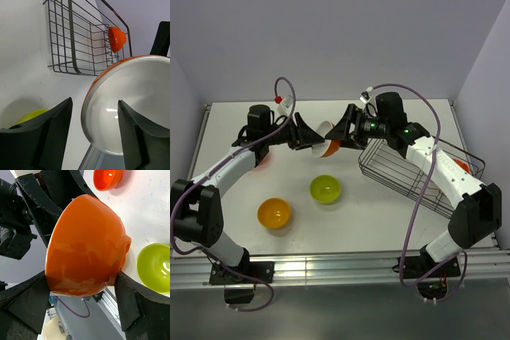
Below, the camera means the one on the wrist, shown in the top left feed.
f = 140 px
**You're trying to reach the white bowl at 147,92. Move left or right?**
right

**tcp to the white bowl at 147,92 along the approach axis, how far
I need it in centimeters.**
1.3

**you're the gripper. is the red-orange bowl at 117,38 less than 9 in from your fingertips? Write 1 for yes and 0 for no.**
0

